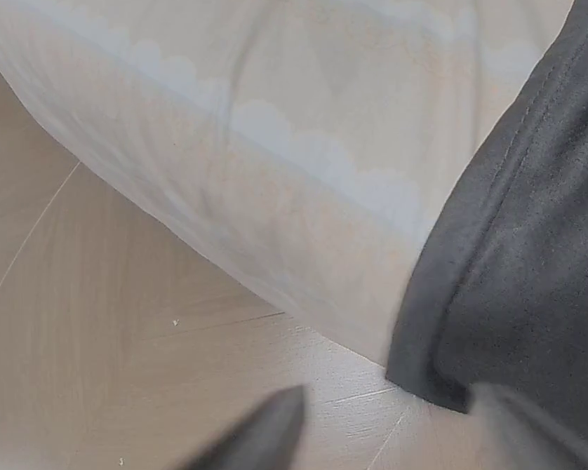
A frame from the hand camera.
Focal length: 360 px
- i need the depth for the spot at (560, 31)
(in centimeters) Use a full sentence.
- The spot at (560, 31) is at a depth of 10.9 cm.
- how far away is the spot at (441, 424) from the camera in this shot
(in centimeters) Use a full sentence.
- The depth of the spot at (441, 424) is 44.0 cm.
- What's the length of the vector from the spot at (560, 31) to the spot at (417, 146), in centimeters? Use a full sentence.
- Between the spot at (560, 31) and the spot at (417, 146), the distance is 8.6 cm.
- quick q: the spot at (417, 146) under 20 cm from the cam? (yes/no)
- yes
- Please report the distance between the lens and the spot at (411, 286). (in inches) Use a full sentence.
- The spot at (411, 286) lies at roughly 4.3 in from the camera.
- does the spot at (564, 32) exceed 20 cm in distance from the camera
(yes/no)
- no
